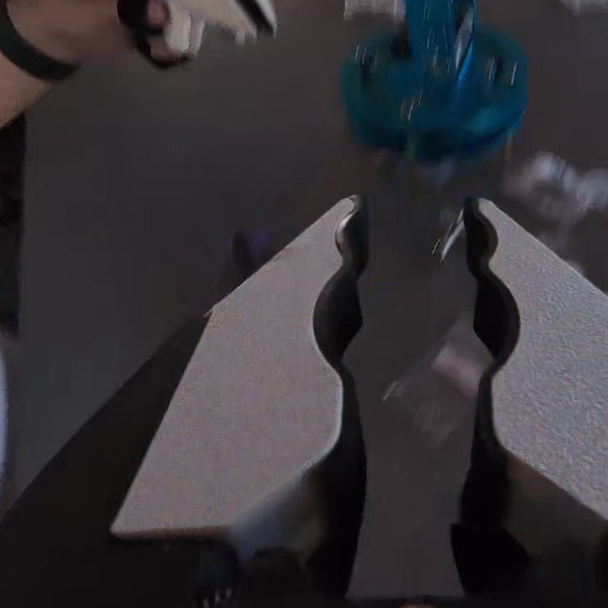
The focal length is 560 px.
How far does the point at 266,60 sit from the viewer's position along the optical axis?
0.515 meters

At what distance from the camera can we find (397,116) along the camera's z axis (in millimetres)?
319

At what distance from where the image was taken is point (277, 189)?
1.342ft

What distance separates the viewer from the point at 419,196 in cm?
37.1

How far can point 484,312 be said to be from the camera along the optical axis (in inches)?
4.09

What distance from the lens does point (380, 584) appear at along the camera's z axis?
0.248 meters

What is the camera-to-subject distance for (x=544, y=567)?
0.059 m

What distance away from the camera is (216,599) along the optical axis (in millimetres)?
69

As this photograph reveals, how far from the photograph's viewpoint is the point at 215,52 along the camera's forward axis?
540 mm
